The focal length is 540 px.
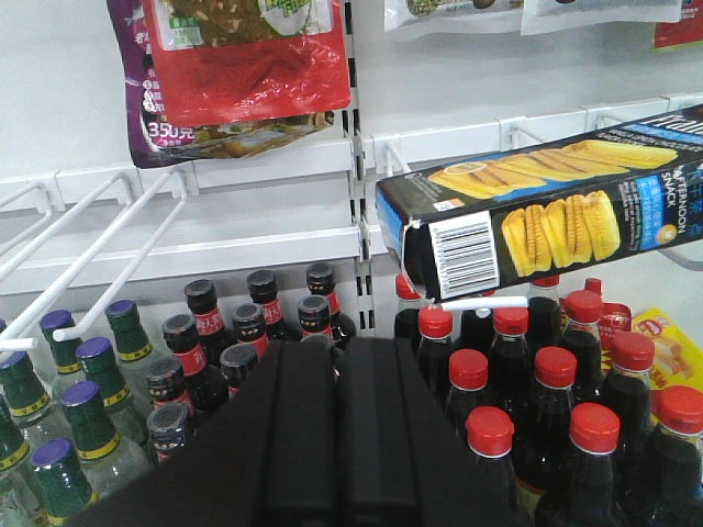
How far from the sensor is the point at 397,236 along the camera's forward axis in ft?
0.778

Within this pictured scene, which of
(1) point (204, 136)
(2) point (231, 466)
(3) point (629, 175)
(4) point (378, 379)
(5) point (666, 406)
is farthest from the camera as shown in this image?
(1) point (204, 136)

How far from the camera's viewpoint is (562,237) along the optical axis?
220 mm

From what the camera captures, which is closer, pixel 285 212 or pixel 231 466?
pixel 231 466

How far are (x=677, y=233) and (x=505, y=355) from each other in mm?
292

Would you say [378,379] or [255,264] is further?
[255,264]

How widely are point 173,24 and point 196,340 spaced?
28.4cm

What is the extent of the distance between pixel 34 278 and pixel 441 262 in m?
0.491

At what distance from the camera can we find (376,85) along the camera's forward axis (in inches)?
20.88

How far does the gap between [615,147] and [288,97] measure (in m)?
0.248

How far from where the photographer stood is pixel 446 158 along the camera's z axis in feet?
1.821

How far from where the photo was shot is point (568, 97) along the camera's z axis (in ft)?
1.802

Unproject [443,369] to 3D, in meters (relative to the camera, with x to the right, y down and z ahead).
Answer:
(0.095, 0.118, 0.501)

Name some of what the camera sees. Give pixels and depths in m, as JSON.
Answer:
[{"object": "dark blue snack box", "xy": [549, 208], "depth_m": 0.218}]

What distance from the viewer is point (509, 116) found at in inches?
21.74

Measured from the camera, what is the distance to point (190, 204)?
565mm

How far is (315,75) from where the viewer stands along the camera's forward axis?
16.66 inches

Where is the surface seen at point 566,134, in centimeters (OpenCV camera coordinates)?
(22.6, -10.8, 54.7)
